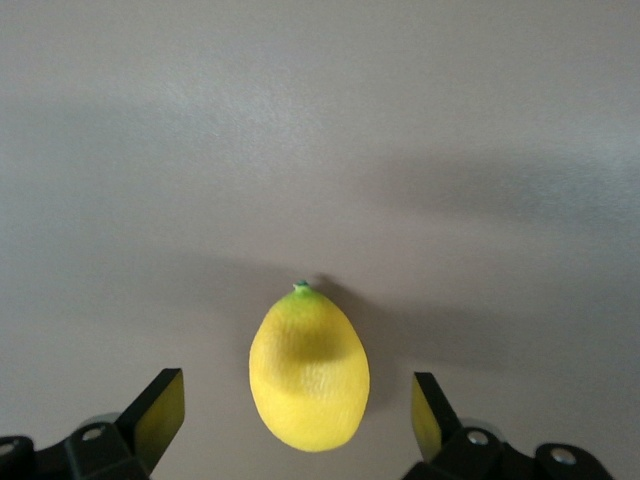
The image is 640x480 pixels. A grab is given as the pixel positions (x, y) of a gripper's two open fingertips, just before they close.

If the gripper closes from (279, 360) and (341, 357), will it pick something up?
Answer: No

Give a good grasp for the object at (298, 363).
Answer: [[237, 332], [390, 392]]

